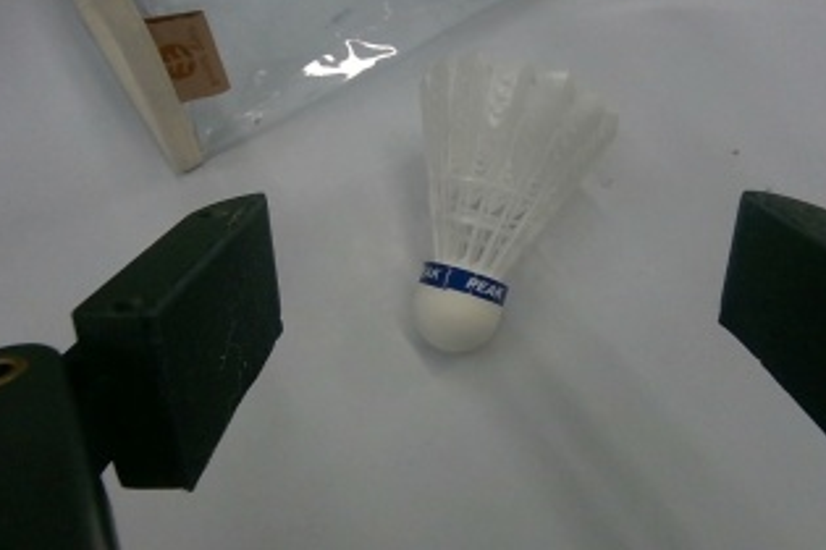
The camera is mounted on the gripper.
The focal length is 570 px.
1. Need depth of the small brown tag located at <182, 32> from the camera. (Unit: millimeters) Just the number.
177
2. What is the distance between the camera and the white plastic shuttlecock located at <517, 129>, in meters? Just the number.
0.155
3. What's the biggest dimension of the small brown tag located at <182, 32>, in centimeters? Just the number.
2.9
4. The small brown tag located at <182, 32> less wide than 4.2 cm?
Yes
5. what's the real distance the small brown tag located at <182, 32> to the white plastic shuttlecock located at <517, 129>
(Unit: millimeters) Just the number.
110
